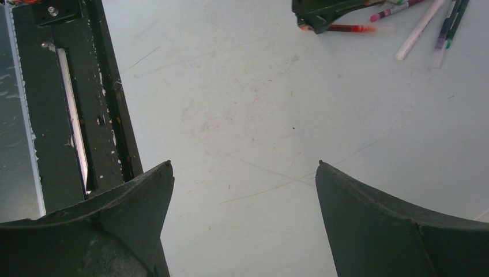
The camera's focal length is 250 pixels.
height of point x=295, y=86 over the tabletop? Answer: It's 0 millimetres up.
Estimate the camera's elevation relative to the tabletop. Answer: The camera is at 358 millimetres.
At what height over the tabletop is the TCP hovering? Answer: I'd estimate 208 millimetres.
